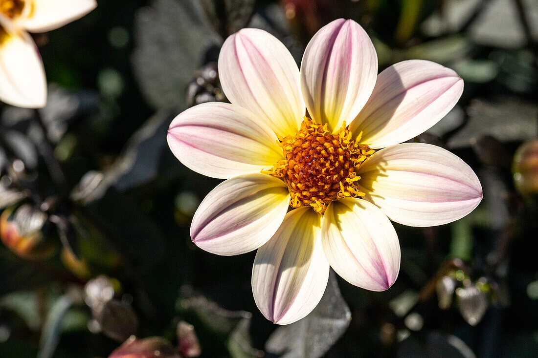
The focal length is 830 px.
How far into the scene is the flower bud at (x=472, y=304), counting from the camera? 0.238m, roughly.
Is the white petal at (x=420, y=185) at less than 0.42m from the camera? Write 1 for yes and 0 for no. 1
